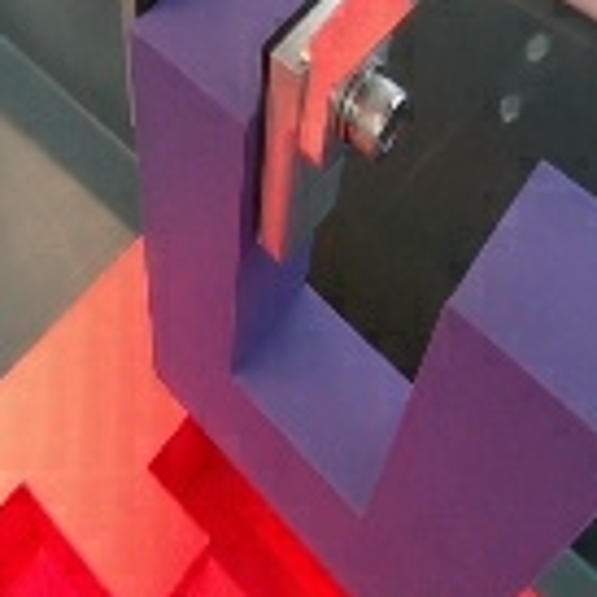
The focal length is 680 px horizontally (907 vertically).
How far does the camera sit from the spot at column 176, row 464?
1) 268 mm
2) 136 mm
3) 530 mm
1)
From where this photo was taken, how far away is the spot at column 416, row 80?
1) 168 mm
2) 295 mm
2)
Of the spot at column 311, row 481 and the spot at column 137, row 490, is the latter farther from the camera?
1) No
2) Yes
2)
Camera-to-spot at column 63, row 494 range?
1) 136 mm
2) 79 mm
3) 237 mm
3)
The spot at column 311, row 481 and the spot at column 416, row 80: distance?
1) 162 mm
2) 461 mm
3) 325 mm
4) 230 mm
1)
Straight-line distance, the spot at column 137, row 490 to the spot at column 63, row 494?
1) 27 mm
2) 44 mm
1)
